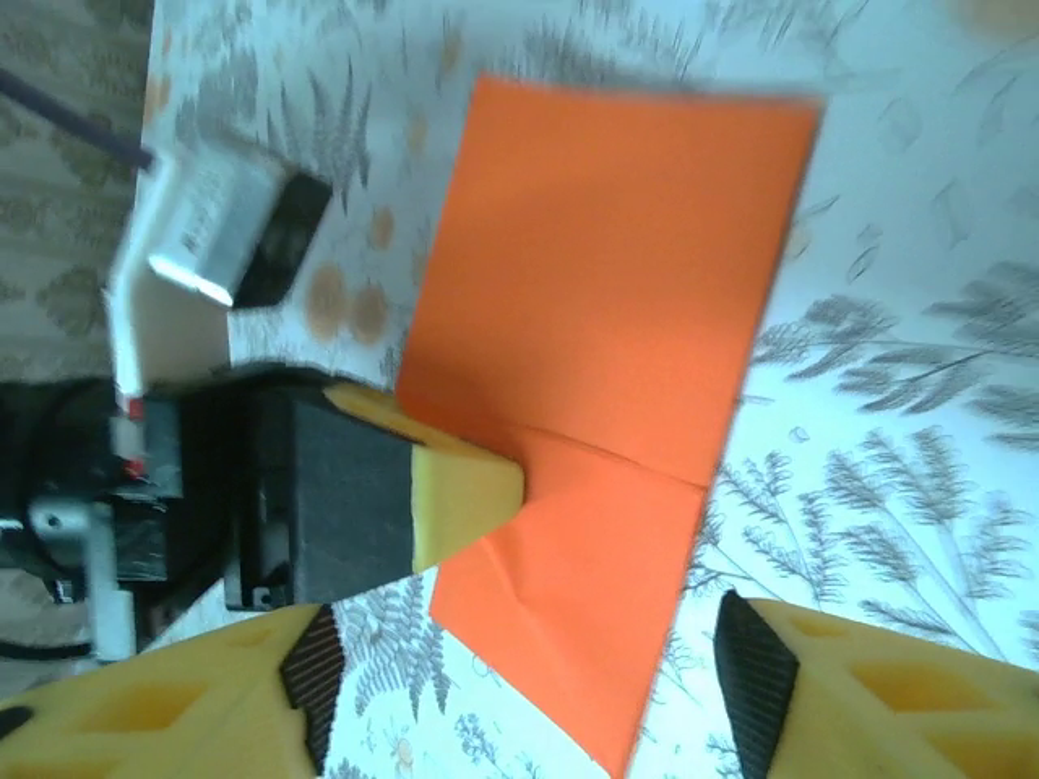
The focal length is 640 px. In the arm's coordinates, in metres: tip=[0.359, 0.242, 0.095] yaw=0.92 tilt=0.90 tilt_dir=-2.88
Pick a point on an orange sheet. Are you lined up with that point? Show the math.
Orange sheet: at (607, 247)
Going straight down, the gripper lands at: (785, 542)
Error right in the image: about -0.047 m
Error up in the image: about 0.083 m
Image right, in the arm's axes = (cos(yaw), sin(yaw)) = (cos(0.92), sin(0.92)) = (0.606, 0.796)
Image up, in the arm's axes = (-sin(yaw), cos(yaw)) = (-0.796, 0.606)
Move = error right * image right + error up * image up = -0.047 * (0.606, 0.796) + 0.083 * (-0.796, 0.606) = (-0.095, 0.013) m
Goal = tip + move = (0.359, 0.242) + (-0.095, 0.013) = (0.264, 0.255) m
Length of the move = sqrt((-0.095)^2 + 0.013^2) = 0.096 m
Lined up (within 0.02 m)? 0.096 >= 0.02, so no
